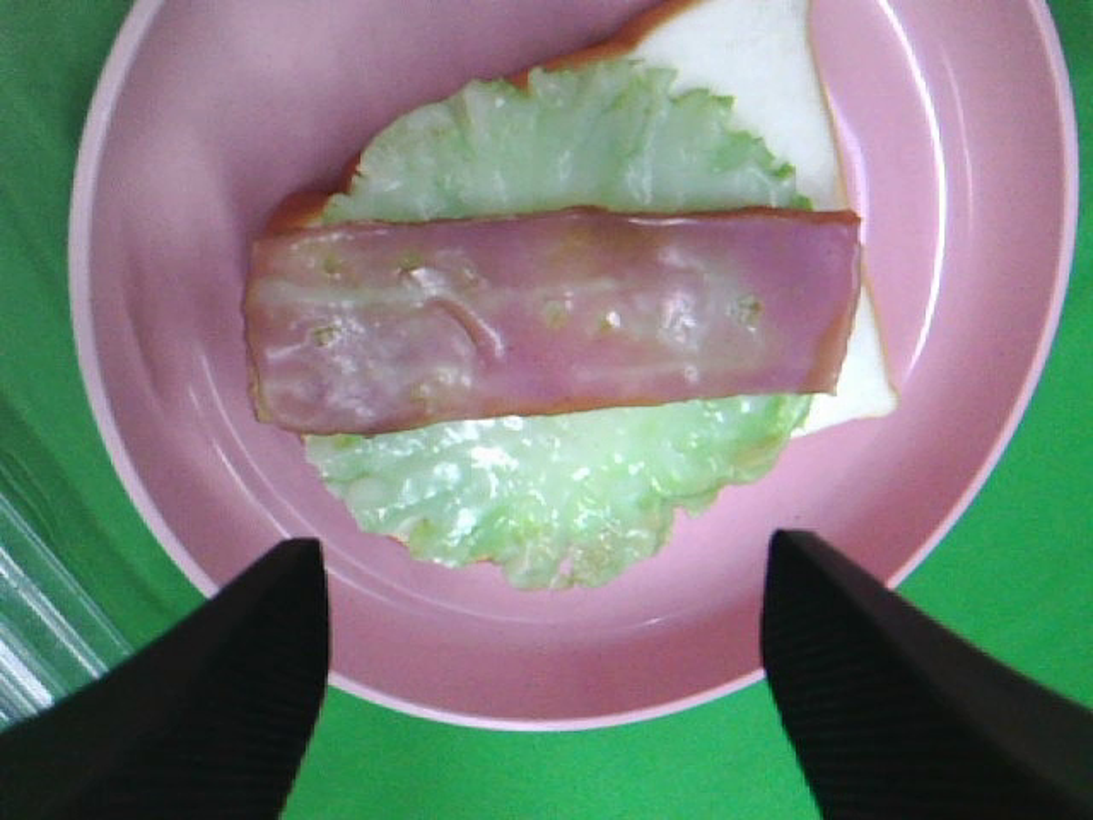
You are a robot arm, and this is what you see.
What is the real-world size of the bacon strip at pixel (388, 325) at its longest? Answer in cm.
12.6 centimetres
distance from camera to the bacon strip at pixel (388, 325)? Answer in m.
0.163 metres
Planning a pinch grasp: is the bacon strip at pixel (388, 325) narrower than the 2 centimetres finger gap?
No
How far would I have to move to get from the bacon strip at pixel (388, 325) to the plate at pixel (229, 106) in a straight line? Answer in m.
0.051 metres
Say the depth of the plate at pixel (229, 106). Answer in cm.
16.1 centimetres
